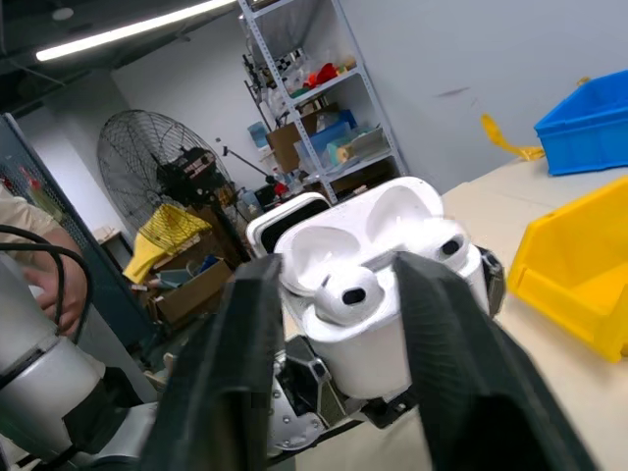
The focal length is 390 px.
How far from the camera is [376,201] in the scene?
12.1 cm

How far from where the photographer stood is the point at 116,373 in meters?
0.38

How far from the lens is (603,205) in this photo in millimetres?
344

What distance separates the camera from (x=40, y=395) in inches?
9.65

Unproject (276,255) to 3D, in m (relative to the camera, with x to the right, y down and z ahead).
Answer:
(-0.009, 0.005, 0.103)

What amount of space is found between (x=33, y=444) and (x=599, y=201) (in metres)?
0.47

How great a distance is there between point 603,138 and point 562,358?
1.288ft

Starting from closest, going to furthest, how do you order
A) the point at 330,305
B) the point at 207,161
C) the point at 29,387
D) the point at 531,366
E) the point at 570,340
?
1. the point at 531,366
2. the point at 330,305
3. the point at 29,387
4. the point at 570,340
5. the point at 207,161

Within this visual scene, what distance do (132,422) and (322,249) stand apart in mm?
255

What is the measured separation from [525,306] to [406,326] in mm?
338

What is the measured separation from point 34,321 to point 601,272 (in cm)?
46.8

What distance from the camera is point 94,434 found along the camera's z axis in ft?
0.88

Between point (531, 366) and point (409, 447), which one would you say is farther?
point (409, 447)

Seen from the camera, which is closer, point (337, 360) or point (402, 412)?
point (337, 360)

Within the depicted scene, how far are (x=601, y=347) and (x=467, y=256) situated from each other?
0.718 feet

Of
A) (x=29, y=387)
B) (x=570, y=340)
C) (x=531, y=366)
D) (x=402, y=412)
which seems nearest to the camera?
(x=531, y=366)

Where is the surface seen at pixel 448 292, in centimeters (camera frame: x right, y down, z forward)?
(2.6, 1.1, 7.3)

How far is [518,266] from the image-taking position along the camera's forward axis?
0.35 meters

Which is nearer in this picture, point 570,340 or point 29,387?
point 29,387

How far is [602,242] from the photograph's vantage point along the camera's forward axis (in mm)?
352

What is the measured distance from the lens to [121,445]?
270mm

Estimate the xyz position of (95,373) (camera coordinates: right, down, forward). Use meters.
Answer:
(-0.164, 0.105, 0.292)

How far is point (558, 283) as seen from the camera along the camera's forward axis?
0.36m
